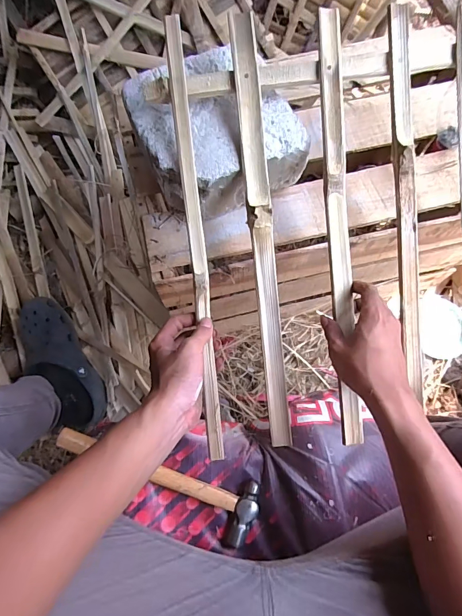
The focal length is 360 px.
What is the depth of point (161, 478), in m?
0.445
